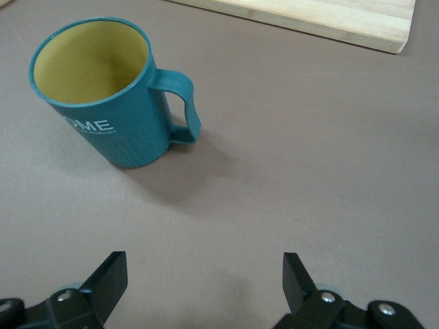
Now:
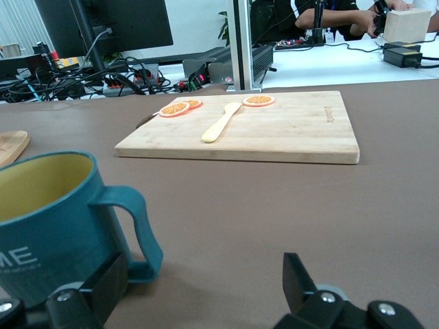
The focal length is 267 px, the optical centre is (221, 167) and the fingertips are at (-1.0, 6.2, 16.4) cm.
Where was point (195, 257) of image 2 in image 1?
[226, 127]
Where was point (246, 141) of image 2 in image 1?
[290, 2]
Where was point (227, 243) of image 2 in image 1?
[255, 119]
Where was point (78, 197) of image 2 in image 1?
[141, 84]
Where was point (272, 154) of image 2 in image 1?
[314, 26]
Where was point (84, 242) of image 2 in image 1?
[145, 117]
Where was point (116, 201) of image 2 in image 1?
[170, 88]
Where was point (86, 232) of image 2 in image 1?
[146, 109]
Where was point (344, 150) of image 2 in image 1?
[391, 36]
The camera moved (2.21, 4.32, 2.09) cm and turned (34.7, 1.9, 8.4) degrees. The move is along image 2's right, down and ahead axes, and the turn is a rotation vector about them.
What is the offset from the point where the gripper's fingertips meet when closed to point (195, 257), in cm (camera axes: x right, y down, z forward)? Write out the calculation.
Same point in image 1: (226, 127)
Lens distortion: small
Without the rotation = (226, 127) rotated by (-34.7, -1.9, -8.4) degrees = (223, 298)
Disparity in y = 298 - 257 = 41 px
Pixels from centre = 298 - 167 = 131 px
Depth = (focal length * move down - pixels from centre * move ahead) / disparity = (267 * 4.32 - 131 * 2.09) / 41 = (1153.44 - 273.79) / 41 = 879.65 / 41 = 21.5 cm
Right of the camera = (x - centre x) * depth / focal length = (195 - 221) * 21.5 / 267 = -2.1 cm
Down from the camera = (y - centre y) * depth / focal length = (257 - 167) * 21.5 / 267 = 7.2 cm
From the fingertips = (right, down, depth) - fingertips = (-2.1, 7.2, 21.5) - (-1.0, 6.2, 16.4) = (-1.1, 1.0, 5.1) cm
Between the fingers? no
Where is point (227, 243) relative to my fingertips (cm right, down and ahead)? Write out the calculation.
Same point in image 1: (255, 119)
Lens distortion: small
Without the rotation = (255, 119) rotated by (-34.7, -1.9, -8.4) degrees = (253, 284)
Disparity in y = 284 - 243 = 41 px
Pixels from centre = 284 - 167 = 117 px
Depth = (focal length * move down - pixels from centre * move ahead) / disparity = (267 * 4.32 - 117 * 2.09) / 41 = (1153.44 - 244.53) / 41 = 908.91 / 41 = 22.2 cm
Right of the camera = (x - centre x) * depth / focal length = (227 - 221) * 22.2 / 267 = 0.5 cm
Down from the camera = (y - centre y) * depth / focal length = (243 - 167) * 22.2 / 267 = 6.3 cm
From the fingertips = (right, down, depth) - fingertips = (0.5, 6.3, 22.2) - (-1.0, 6.2, 16.4) = (1.5, 0.1, 5.8) cm
Between the fingers? no
